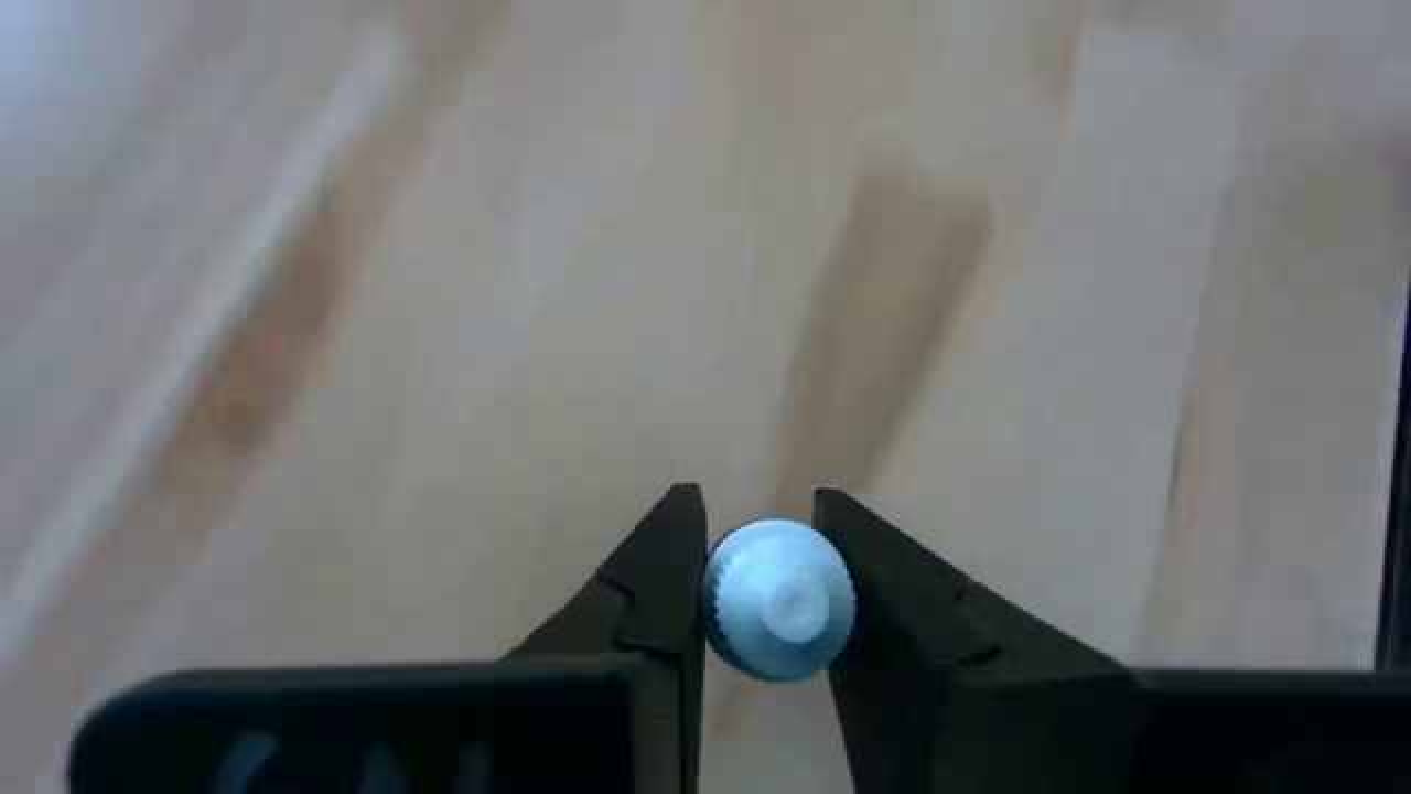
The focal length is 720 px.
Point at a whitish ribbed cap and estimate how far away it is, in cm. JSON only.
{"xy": [777, 596], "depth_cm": 7.1}
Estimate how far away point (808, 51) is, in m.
0.156
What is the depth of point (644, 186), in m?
0.143
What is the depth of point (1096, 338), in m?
0.151
